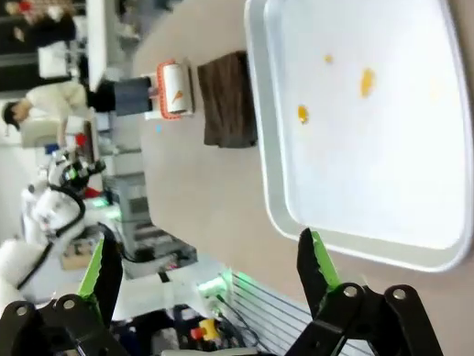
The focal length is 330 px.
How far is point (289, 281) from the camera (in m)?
0.480
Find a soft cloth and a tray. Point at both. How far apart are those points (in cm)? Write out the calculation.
Soft cloth: pixel (225, 80), depth ≈ 58.2 cm
Tray: pixel (351, 35), depth ≈ 33.2 cm
Offset in the image plane ≈ 12.2 cm
Depth offset = 58.2 − 33.2 = 25.0 cm
Straight-line distance = √(offset in the image plane² + depth offset²) = √(12.2² + 25.0²) = 27.8 cm
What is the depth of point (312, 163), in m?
0.416
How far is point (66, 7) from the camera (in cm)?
377.3
